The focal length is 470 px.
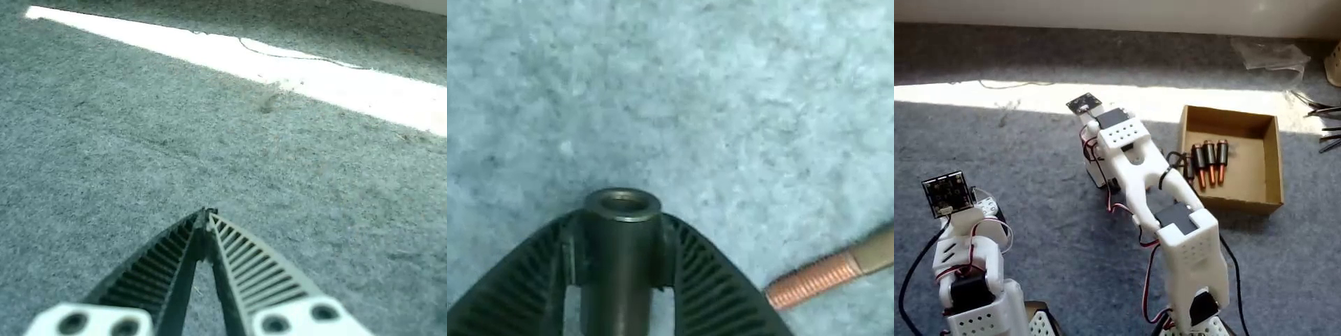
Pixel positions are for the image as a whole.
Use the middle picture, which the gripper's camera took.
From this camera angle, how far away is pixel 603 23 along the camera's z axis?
113 millimetres

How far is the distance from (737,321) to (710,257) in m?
0.022

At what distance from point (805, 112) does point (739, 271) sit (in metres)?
0.048

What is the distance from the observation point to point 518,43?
0.115 m

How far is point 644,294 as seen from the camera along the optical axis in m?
0.120

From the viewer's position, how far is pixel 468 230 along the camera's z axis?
14.1cm

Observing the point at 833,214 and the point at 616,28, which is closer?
the point at 616,28

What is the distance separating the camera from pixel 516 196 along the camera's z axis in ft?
0.444

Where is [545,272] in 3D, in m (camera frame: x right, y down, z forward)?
(-0.026, 0.022, 0.101)

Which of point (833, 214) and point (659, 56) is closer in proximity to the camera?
point (659, 56)

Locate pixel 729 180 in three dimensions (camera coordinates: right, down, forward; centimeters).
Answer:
(1.7, 0.3, 13.4)

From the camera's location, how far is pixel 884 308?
0.157 metres

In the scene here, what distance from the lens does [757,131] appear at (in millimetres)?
128

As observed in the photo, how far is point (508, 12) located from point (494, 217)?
61 mm

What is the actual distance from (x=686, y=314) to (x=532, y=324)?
2.9cm

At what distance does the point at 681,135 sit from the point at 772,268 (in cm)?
5.3

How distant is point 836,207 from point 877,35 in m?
0.049

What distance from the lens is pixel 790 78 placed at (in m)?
0.121

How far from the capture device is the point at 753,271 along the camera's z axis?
0.492 ft

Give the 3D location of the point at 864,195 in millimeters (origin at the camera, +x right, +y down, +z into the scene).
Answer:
(55, 8, 138)

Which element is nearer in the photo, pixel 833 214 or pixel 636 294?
pixel 636 294
